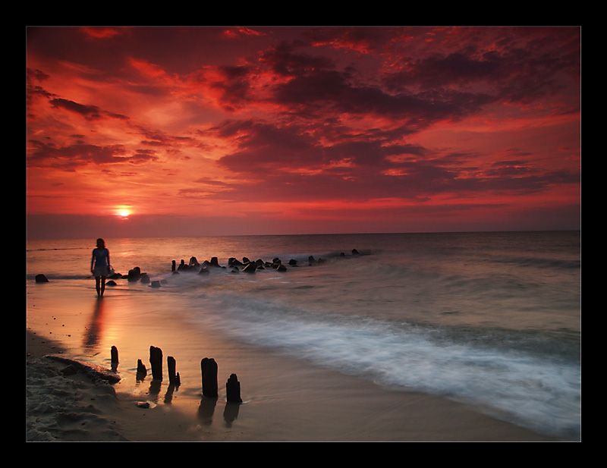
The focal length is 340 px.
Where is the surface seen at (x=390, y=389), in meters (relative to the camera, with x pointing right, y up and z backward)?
(1.27, -2.27, -4.96)

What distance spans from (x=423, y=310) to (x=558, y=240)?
202ft

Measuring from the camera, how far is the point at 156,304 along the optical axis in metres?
11.2

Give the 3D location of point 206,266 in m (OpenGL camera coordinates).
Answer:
(-7.02, -2.35, -24.48)

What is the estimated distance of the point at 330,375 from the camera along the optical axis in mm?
5422

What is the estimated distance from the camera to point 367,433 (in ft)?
12.4

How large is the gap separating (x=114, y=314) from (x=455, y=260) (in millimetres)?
28327

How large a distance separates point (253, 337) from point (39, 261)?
119 feet

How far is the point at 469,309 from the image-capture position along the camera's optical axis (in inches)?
441

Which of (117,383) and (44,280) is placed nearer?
(117,383)

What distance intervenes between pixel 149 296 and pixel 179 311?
10.5ft

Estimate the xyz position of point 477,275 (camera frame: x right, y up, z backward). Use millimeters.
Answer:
(10397, -2492, -20312)

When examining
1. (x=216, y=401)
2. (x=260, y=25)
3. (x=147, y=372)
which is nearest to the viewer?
(x=260, y=25)

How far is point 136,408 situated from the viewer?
12.7 feet

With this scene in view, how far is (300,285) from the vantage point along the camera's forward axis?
17750 millimetres

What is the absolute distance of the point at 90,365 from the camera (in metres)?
4.79

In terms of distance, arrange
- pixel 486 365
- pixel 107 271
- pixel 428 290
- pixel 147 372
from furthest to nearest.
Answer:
1. pixel 428 290
2. pixel 107 271
3. pixel 486 365
4. pixel 147 372

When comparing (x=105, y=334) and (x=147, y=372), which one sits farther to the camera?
(x=105, y=334)

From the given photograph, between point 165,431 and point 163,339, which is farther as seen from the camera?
point 163,339

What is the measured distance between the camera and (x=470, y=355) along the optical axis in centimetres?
672

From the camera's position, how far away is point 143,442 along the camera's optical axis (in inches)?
120

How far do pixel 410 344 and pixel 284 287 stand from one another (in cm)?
989

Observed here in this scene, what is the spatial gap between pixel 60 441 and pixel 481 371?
598 cm
